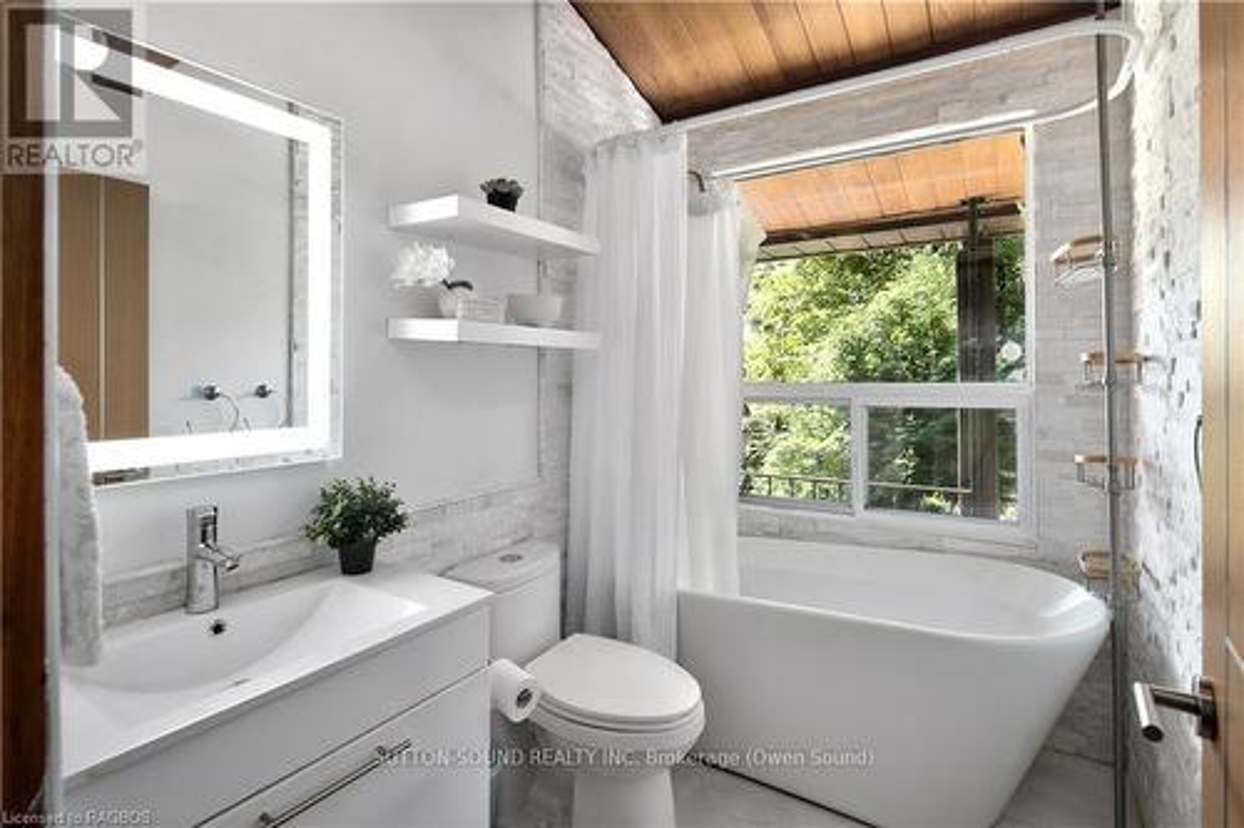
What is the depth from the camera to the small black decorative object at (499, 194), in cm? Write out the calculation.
Edges: (480, 189), (523, 189)
Real span parallel to the image plane ≈ 13.5 cm
Span in pixels = 523 − 480 = 43 px
Focal length ≈ 600 px
Depth = focal length × real span ÷ span in pixels = 600 × 13.5 ÷ 43 = 188.4 cm
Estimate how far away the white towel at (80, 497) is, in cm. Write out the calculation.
Edges: (70, 374), (84, 665)
Real span parallel to the image plane ≈ 26.4 cm
Span in pixels = √((84 − 70)² + (665 − 374)²) = 291 px
Depth = focal length × real span ÷ span in pixels = 600 × 26.4 ÷ 291 = 54.4 cm
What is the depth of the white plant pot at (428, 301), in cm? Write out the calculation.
Edges: (400, 289), (450, 315)
Real span parallel to the image plane ≈ 17.2 cm
Span in pixels = √((450 − 400)² + (315 − 289)²) = 56 px
Depth = focal length × real span ÷ span in pixels = 600 × 17.2 ÷ 56 = 184.3 cm
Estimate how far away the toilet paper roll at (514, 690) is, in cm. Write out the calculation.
Edges: (511, 661), (511, 723)
Real span parallel to the image plane ≈ 15.9 cm
Span in pixels = 723 − 661 = 62 px
Depth = focal length × real span ÷ span in pixels = 600 × 15.9 ÷ 62 = 153.9 cm
